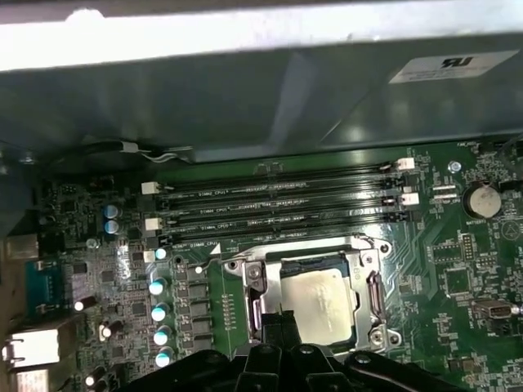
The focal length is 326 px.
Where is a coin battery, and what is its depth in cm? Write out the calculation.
Position in the image: (480, 198)
Opposite edges: (462, 199), (500, 199)
Size in the image = 500 - 462 = 38 px
True size ≈ 2.3 cm
Depth = focal length × true size / size in the image = 326 × 2.3 / 38 = 19.7 cm
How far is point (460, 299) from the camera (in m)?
0.201
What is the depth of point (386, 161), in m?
0.202
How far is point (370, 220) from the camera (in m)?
0.200
